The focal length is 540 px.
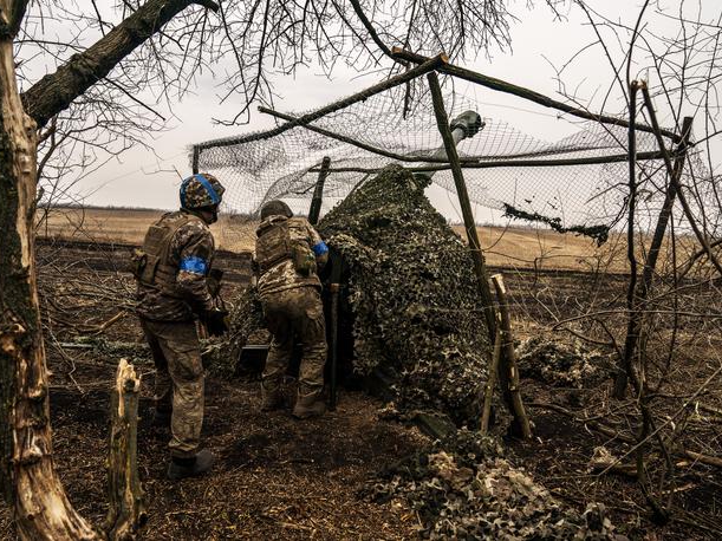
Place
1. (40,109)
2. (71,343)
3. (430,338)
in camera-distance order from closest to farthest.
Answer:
(40,109), (430,338), (71,343)

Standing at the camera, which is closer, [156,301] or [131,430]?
[131,430]

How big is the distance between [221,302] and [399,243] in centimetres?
203

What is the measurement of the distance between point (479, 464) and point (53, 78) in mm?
3963

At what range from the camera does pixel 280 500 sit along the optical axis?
3.63 meters

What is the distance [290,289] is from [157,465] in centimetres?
179

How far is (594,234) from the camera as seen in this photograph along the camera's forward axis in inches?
178

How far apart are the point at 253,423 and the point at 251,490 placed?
3.73 ft

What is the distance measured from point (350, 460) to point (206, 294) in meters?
1.68

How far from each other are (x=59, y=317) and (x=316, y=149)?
316cm

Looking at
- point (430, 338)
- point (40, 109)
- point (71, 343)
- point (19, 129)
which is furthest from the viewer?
point (71, 343)

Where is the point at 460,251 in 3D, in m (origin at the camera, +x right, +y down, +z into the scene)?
(1.03, -0.20, 5.62)

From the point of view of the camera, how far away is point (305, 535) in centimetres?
327

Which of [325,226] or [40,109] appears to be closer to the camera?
[40,109]

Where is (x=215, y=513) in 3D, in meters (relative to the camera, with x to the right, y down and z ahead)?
(-0.93, 1.55, 3.45)

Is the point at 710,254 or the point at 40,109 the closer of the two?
the point at 710,254

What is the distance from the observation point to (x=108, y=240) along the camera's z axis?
5852 millimetres

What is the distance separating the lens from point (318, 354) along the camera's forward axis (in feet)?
16.7

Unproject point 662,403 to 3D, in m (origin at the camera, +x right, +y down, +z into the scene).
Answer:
(2.85, 1.26, 5.17)

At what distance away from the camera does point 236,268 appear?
53.2 ft

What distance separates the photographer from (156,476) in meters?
3.88

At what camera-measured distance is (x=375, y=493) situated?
3.71m

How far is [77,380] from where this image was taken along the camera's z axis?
5.46 m
